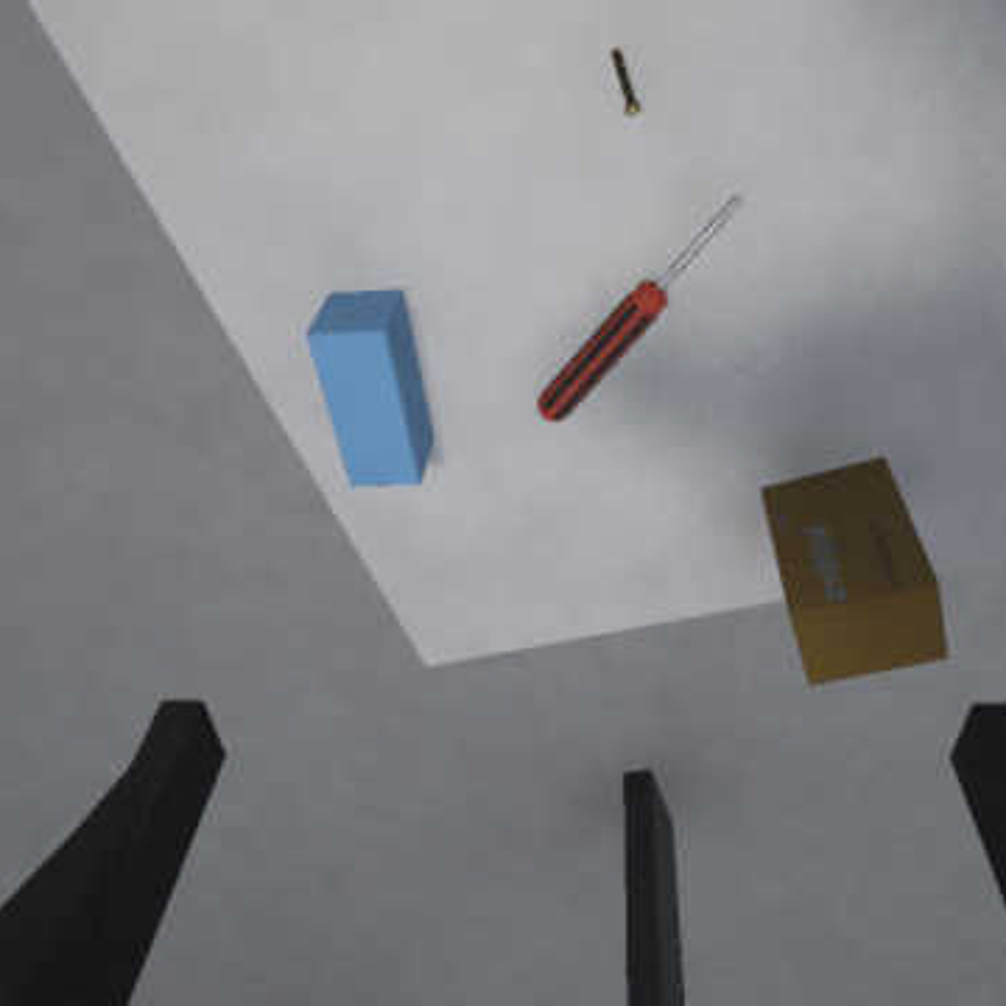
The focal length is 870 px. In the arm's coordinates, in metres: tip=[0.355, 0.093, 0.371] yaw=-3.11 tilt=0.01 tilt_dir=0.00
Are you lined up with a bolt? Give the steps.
Bolt: at (624, 85)
Spot straight below the gripper: (602, 89)
Gap right in the picture ≈ 0.008 m
Gap up in the picture ≈ 0.003 m
Picture right, in the arm's axes = (cos(yaw), sin(yaw)) = (cos(-3.11), sin(-3.11)) = (-1.000, -0.032)
Picture up, in the arm's axes = (-sin(yaw), cos(yaw)) = (0.032, -1.000)
Move = gap right × picture right + gap up × picture up = 0.008 × (-1.000, -0.032) + 0.003 × (0.032, -1.000) = (-0.008, -0.003) m
Target = tip + move = (0.355, 0.093) + (-0.008, -0.003) = (0.347, 0.090) m
Length of the move = √((-0.008)² + (-0.003)²) = 0.009 m
Lined up (within 0.02 m)? 0.009 < 0.02, so yes
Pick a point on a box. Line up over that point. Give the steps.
Box: at (853, 574)
Spot straight below the gripper: (602, 89)
Gap right in the picture ≈ 0.109 m
Gap up in the picture ≈ -0.173 m
Picture right, in the arm's axes = (cos(yaw), sin(yaw)) = (cos(-3.11), sin(-3.11)) = (-1.000, -0.032)
Picture up, in the arm's axes = (-sin(yaw), cos(yaw)) = (0.032, -1.000)
Move = gap right × picture right + gap up × picture up = 0.109 × (-1.000, -0.032) + (-0.173) × (0.032, -1.000) = (-0.115, 0.170) m
Target = tip + move = (0.355, 0.093) + (-0.115, 0.170) = (0.240, 0.263) m
Length of the move = √((-0.115)² + 0.170²) = 0.205 m
Lined up before moving (within 0.02 m)? 0.205 ≥ 0.02, so no
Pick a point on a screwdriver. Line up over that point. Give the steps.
Screwdriver: at (618, 331)
Spot straight below the gripper: (602, 89)
Gap right in the picture ≈ 0.008 m
Gap up in the picture ≈ -0.091 m
Picture right, in the arm's axes = (cos(yaw), sin(yaw)) = (cos(-3.11), sin(-3.11)) = (-1.000, -0.032)
Picture up, in the arm's axes = (-sin(yaw), cos(yaw)) = (0.032, -1.000)
Move = gap right × picture right + gap up × picture up = 0.008 × (-1.000, -0.032) + (-0.091) × (0.032, -1.000) = (-0.011, 0.091) m
Target = tip + move = (0.355, 0.093) + (-0.011, 0.091) = (0.344, 0.184) m
Length of the move = √((-0.011)² + 0.091²) = 0.092 m
Lined up before moving (within 0.02 m)? 0.092 ≥ 0.02, so no
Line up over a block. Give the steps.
Block: at (373, 387)
Spot straight below the gripper: (602, 89)
Gap right in the picture ≈ -0.092 m
Gap up in the picture ≈ -0.105 m
Picture right, in the arm's axes = (cos(yaw), sin(yaw)) = (cos(-3.11), sin(-3.11)) = (-1.000, -0.032)
Picture up, in the arm's axes = (-sin(yaw), cos(yaw)) = (0.032, -1.000)
Move = gap right × picture right + gap up × picture up = -0.092 × (-1.000, -0.032) + (-0.105) × (0.032, -1.000) = (0.089, 0.108) m
Target = tip + move = (0.355, 0.093) + (0.089, 0.108) = (0.444, 0.201) m
Length of the move = √(0.089² + 0.108²) = 0.140 m
Lined up before moving (within 0.02 m)? 0.140 ≥ 0.02, so no
